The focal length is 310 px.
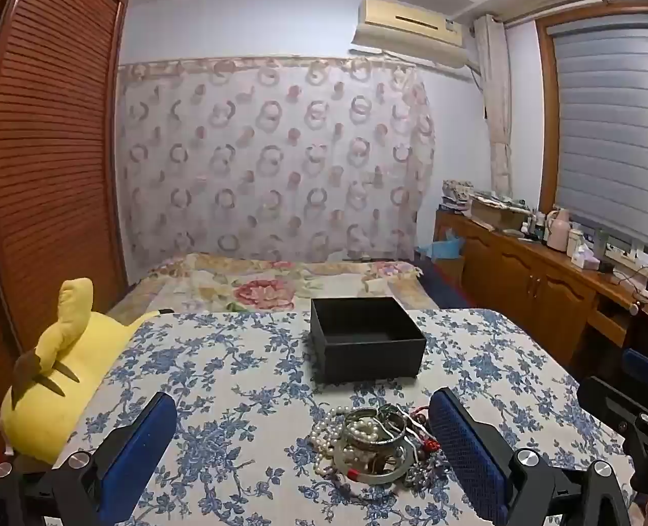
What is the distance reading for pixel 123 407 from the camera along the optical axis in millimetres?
275

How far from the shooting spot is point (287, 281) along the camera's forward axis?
4.600 feet

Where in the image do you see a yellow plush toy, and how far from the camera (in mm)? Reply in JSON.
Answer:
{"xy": [60, 371], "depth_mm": 414}

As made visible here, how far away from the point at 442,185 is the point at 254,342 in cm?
232.2

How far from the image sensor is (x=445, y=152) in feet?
7.46

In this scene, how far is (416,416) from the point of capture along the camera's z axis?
0.29m

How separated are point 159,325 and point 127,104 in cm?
213.5

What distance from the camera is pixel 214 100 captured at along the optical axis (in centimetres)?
188.4

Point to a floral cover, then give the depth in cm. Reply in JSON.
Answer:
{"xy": [273, 280], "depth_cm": 139.7}

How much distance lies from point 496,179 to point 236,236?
77.77 inches

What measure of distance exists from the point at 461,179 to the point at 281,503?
2620 mm

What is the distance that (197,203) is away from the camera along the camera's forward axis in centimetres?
207.7

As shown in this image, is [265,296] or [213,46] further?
[213,46]

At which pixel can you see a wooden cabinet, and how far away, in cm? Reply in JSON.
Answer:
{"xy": [557, 279], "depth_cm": 122.0}

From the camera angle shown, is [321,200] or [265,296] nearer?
[265,296]

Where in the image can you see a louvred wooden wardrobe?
(24, 163)

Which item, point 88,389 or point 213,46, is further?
point 213,46

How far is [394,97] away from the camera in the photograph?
2.07 meters

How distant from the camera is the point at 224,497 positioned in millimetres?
195

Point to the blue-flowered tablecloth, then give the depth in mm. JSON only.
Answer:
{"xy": [253, 519], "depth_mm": 179}

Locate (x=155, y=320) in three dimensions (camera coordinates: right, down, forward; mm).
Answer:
(-287, 92, 473)

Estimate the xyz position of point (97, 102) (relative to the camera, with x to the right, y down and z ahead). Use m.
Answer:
(-0.863, -0.678, 0.875)
